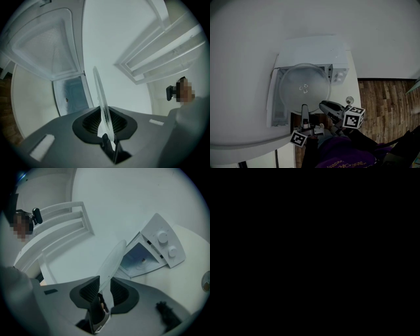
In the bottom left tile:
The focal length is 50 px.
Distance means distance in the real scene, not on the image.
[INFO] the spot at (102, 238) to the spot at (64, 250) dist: 65 cm
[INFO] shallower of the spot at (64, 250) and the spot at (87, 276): the spot at (87, 276)
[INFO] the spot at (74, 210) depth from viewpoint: 89 cm
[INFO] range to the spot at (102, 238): 84 cm
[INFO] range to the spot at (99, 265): 65 cm
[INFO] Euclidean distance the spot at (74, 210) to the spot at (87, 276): 148 cm
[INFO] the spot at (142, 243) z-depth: 19 cm
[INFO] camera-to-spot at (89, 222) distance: 81 cm
